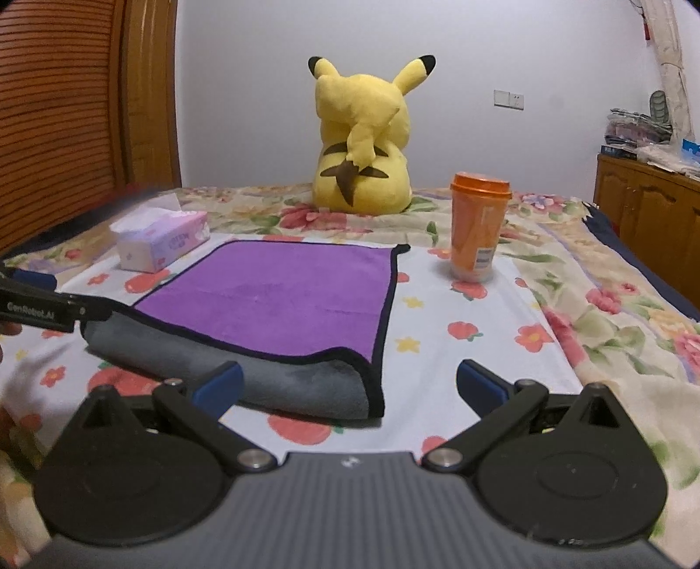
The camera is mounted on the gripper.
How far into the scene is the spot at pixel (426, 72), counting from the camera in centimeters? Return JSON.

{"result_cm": 64}

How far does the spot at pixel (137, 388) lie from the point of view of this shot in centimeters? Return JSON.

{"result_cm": 20}

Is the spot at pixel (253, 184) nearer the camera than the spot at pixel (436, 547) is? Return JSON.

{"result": false}

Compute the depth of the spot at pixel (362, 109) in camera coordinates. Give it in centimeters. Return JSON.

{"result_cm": 56}

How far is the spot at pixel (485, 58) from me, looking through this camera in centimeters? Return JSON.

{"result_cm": 119}

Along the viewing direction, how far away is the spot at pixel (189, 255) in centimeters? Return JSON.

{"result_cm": 43}

